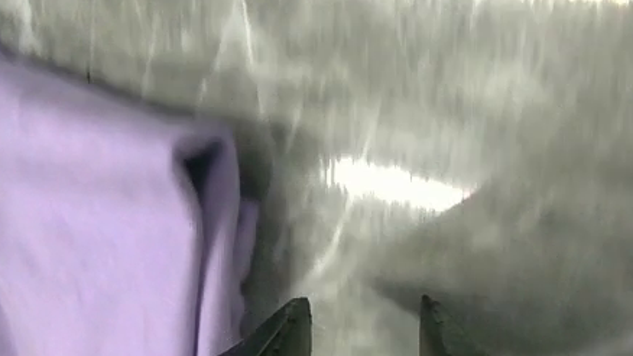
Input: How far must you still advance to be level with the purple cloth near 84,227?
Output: ~1.7 in
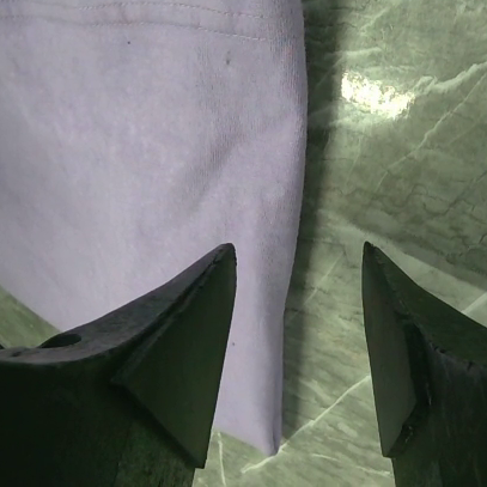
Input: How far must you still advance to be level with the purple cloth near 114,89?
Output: ~2.5 in
